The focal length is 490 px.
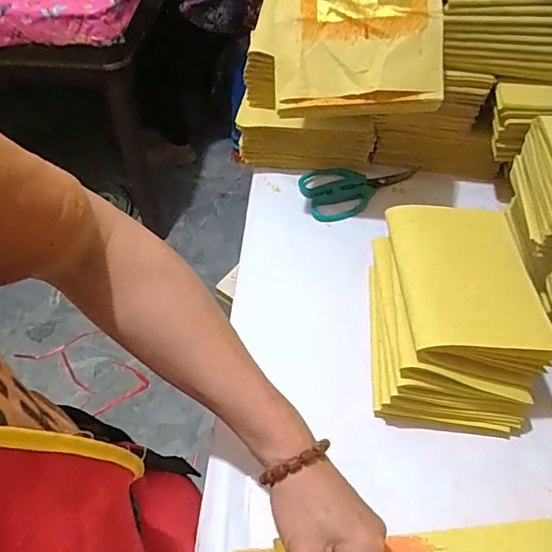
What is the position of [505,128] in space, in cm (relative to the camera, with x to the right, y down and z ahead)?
(25.0, -16.0, 51.3)

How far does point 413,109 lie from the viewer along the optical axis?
46.3 cm

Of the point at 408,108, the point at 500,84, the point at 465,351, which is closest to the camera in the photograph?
the point at 465,351

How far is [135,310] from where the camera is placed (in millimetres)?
317

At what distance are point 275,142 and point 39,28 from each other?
89.9 cm

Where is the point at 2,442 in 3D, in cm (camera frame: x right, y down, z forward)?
(-8.5, 5.2, 16.1)

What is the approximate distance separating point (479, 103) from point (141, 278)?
1.398ft

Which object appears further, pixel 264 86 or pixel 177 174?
pixel 177 174

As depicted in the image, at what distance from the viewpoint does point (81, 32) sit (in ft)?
3.872

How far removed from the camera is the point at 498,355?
0.361 meters

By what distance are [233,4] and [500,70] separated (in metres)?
1.248

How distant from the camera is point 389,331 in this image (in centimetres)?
41.8

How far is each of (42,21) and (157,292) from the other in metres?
1.143

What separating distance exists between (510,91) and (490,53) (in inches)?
1.92

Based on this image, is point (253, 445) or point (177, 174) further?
point (177, 174)

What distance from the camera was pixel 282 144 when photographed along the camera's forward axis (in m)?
0.607

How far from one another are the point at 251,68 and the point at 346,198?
192 mm

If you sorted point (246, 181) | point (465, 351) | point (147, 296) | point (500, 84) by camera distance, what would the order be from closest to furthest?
point (147, 296) → point (465, 351) → point (500, 84) → point (246, 181)

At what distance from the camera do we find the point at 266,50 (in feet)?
1.763

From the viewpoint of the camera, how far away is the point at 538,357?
1.180ft

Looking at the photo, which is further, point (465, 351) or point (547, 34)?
point (547, 34)

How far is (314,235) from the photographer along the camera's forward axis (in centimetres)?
57.8

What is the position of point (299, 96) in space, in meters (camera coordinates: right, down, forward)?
(0.022, -0.175, 0.469)
